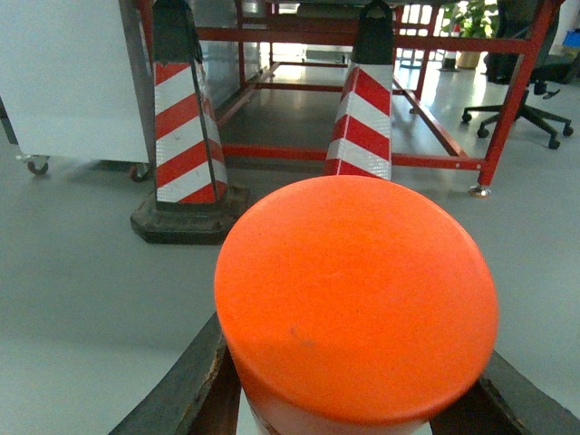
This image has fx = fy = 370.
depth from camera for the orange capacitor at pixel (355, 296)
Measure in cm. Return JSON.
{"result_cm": 6.1}
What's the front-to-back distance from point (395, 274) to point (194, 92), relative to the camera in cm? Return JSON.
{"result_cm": 93.8}
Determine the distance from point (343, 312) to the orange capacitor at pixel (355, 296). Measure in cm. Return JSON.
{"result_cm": 0.3}
